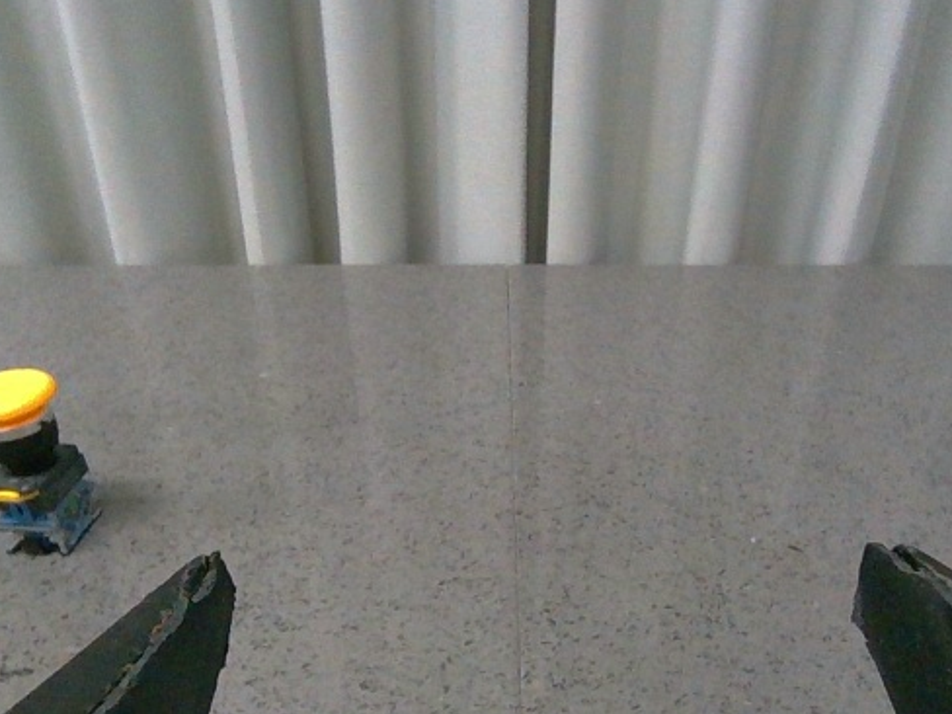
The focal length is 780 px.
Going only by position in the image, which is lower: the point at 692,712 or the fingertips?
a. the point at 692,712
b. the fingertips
a.
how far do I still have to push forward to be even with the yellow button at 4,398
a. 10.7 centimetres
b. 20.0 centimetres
b.
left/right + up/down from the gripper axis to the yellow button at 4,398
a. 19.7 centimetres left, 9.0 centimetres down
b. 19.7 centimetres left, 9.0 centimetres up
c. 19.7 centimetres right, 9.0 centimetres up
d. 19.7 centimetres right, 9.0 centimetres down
a.
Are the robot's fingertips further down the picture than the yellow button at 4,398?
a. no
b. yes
b.
